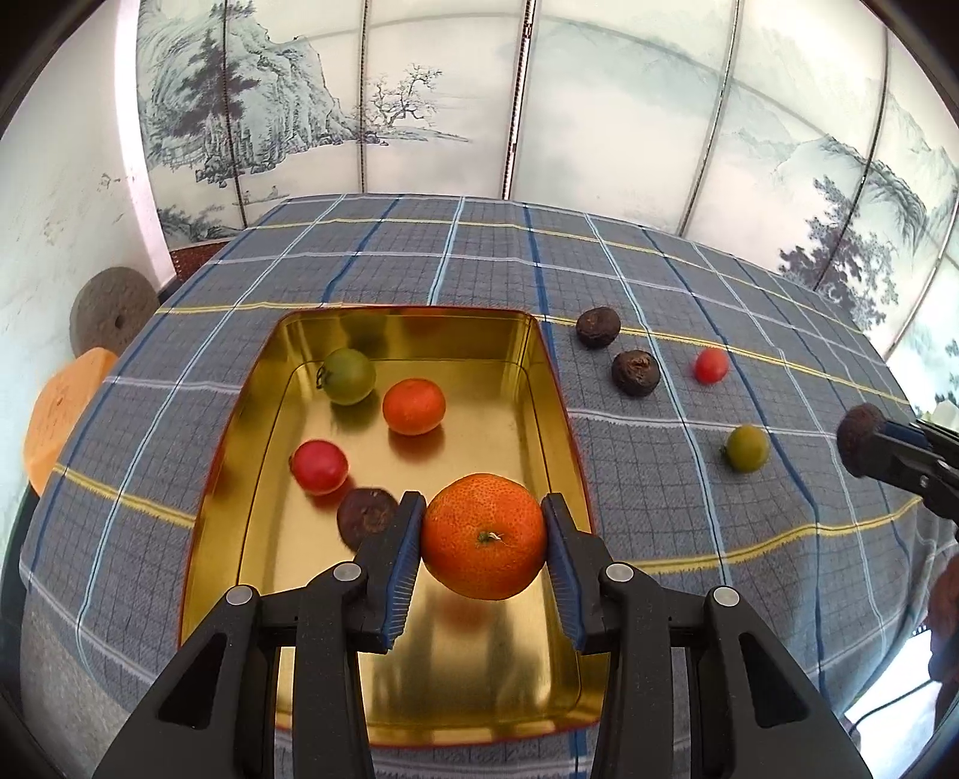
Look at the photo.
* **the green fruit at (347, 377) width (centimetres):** 3.4
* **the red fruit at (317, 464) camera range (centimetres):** 17.7
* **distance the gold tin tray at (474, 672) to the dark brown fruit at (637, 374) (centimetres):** 22.1
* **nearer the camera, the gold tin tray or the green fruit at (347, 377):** gold tin tray
